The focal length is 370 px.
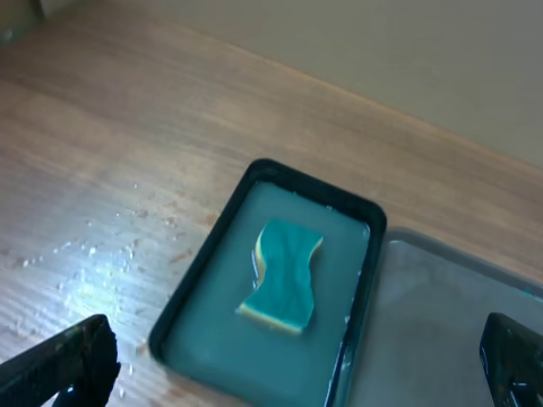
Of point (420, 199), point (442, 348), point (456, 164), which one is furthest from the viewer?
point (456, 164)

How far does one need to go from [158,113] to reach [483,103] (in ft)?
1.692

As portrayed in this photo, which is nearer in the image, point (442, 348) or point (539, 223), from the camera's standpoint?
point (442, 348)

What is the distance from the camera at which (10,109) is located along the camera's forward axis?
50.8cm

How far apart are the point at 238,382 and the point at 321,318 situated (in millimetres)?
110

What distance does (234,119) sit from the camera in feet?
1.854

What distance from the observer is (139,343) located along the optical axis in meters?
0.365

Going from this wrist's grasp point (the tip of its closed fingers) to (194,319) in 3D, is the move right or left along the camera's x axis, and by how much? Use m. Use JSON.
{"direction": "left", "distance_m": 0.085}

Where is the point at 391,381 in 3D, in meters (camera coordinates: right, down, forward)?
(0.127, 0.188, 0.375)

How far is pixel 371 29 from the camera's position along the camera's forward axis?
563 mm

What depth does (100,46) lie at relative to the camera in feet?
2.009

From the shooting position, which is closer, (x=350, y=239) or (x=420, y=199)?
(x=350, y=239)

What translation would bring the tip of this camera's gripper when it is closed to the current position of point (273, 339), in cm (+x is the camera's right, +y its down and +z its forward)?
(-0.4, 10.8, 28.7)

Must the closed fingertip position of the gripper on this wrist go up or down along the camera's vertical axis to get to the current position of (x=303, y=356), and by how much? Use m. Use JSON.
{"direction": "down", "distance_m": 0.124}

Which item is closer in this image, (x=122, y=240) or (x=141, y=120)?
(x=122, y=240)

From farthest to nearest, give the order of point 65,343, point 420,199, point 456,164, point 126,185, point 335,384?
point 456,164, point 420,199, point 126,185, point 335,384, point 65,343

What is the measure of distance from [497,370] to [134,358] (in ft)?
1.135

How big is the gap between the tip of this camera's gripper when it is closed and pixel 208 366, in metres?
0.298

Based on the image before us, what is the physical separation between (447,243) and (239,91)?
397mm

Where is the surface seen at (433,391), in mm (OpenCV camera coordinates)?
(172, 200, 375)

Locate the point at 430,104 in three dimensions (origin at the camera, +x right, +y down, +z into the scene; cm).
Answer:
(27.7, -17.2, 61.8)

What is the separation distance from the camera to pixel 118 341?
1.190ft

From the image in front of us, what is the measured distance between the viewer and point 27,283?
38.2 cm

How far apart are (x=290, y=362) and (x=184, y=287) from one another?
0.133 m

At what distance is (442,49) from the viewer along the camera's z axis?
0.542 metres

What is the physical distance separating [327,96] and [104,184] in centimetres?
38.4

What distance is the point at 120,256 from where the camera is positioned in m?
0.413
